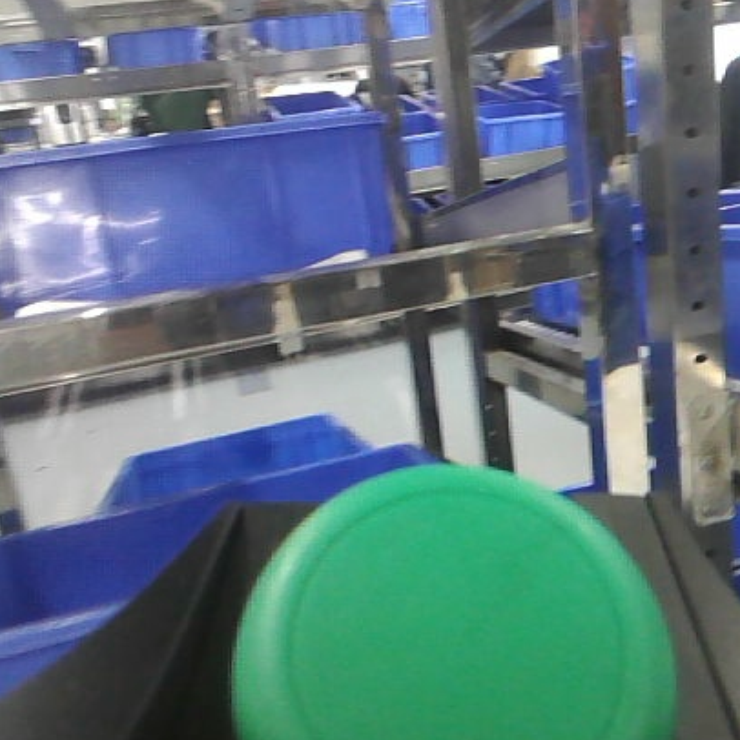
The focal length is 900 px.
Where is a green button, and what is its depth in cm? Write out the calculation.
Location: (454, 644)
Edges: (239, 636), (668, 636)
Span in the image = 668 - 239 = 429 px
True span ~ 3.7 cm
Depth = focal length * true span / span in the image = 900 * 3.7 / 429 = 7.8 cm
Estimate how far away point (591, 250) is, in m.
0.709
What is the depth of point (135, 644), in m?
0.085
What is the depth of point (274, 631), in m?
0.076
